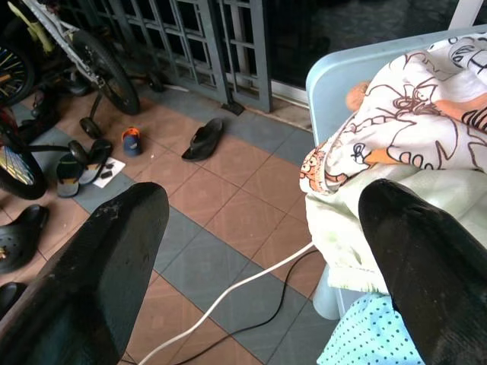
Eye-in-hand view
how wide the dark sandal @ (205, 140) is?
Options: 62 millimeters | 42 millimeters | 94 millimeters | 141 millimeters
94 millimeters
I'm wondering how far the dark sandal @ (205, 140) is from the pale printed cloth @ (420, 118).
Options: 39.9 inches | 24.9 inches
39.9 inches
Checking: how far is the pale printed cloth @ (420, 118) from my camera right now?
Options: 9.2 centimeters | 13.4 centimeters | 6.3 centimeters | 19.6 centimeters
19.6 centimeters
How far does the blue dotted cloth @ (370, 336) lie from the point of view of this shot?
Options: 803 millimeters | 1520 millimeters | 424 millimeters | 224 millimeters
224 millimeters
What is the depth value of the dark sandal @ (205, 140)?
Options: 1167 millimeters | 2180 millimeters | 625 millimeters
1167 millimeters
